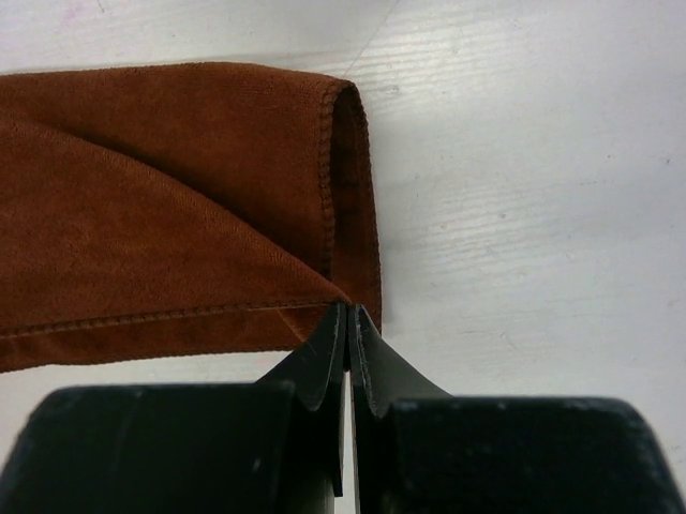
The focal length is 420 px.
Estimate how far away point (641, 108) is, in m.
0.179
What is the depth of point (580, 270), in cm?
20.5
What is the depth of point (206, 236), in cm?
18.4
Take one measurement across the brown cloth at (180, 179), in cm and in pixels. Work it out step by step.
Physical size ≈ 14.2 cm
Opposite edges: (173, 66), (192, 353)
Apparent size = √((192 − 173)² + (353 − 66)²) = 288 px
